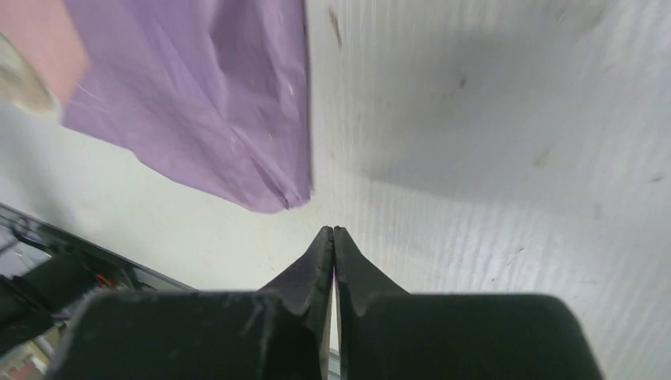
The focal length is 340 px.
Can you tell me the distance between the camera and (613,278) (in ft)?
0.483

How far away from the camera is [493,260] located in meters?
0.169

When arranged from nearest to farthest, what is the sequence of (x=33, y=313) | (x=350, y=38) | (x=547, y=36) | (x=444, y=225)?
1. (x=547, y=36)
2. (x=350, y=38)
3. (x=444, y=225)
4. (x=33, y=313)

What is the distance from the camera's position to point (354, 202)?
0.189 meters

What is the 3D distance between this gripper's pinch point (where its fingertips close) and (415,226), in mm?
52

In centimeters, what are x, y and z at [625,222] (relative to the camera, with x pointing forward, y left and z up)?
(13.4, -11.4, -1.4)

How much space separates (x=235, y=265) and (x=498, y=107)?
22.5 centimetres

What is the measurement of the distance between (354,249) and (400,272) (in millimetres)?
101

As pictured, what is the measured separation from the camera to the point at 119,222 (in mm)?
336

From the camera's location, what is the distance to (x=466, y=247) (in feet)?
0.565

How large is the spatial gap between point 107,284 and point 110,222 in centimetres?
13.6

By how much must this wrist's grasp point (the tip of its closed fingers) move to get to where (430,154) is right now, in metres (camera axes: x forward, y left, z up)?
(0.007, -0.044, 0.033)

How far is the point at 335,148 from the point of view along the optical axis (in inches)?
6.98

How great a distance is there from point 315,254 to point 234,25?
12.6cm

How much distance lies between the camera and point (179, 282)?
0.344 metres

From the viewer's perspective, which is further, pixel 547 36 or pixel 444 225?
pixel 444 225

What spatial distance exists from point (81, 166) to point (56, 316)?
202 mm

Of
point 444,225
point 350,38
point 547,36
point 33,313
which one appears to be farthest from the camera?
point 33,313

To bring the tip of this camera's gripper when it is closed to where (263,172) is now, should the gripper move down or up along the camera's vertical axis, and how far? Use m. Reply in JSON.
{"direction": "up", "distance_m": 0.027}

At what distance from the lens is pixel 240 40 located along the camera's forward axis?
170mm

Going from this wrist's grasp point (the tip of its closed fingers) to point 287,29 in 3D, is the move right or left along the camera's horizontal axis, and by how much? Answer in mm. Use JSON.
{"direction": "left", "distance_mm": 22}

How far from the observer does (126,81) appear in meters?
0.223

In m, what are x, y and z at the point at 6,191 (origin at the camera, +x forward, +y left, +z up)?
(0.453, 0.445, -0.006)

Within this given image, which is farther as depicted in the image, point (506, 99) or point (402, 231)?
point (402, 231)

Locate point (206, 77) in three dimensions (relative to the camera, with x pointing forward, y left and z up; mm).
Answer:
(192, 74, 62)

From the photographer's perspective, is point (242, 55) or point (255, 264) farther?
point (255, 264)

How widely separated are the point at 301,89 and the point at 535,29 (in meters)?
0.101
